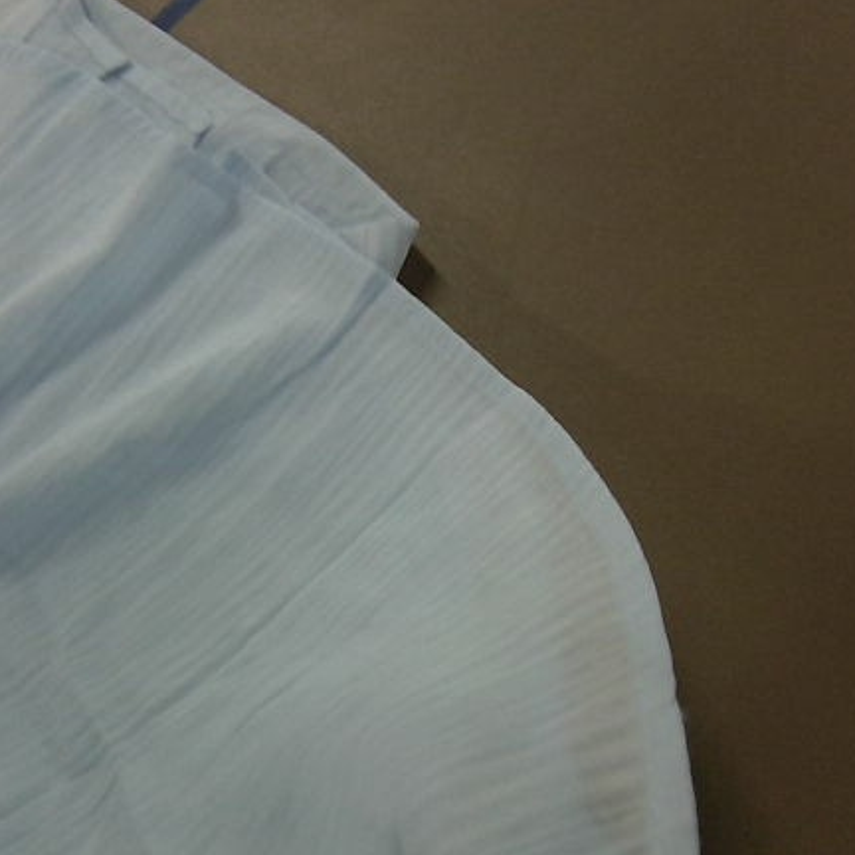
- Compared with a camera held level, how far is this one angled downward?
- 71 degrees.
